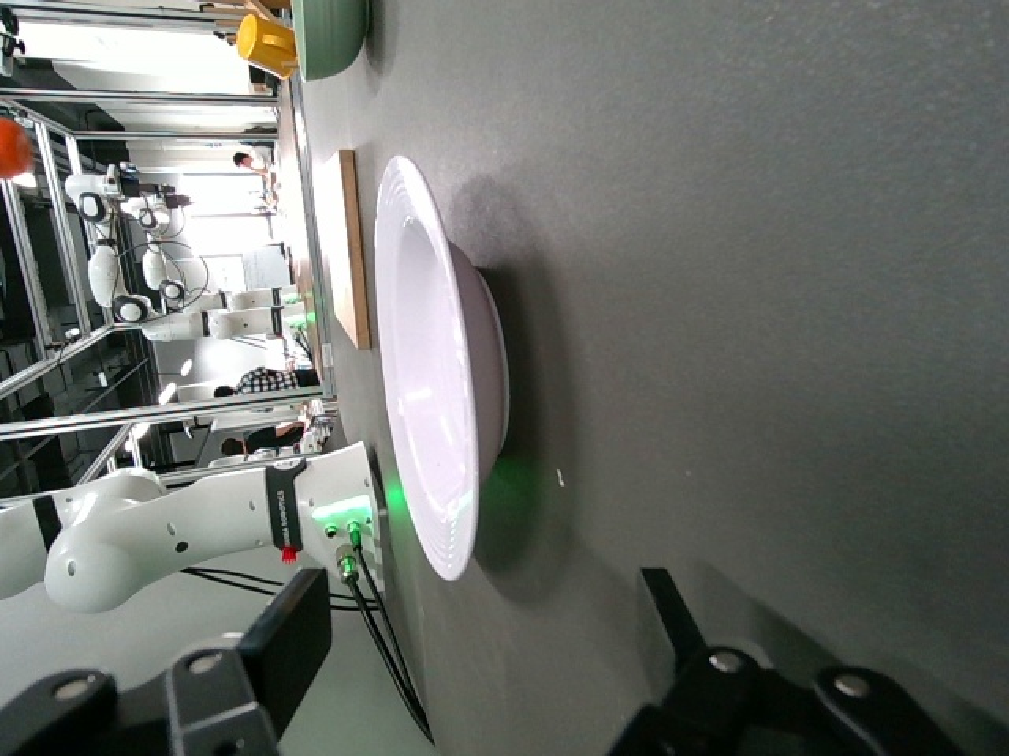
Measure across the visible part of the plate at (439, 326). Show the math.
Real size ~ 16.3 cm
Edges: (423, 177), (466, 565)
Size in pixels = sqrt((466 - 423)**2 + (565 - 177)**2) = 390 px
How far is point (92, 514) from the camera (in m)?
0.73
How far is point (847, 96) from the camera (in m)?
0.11
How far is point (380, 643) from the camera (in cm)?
77.3
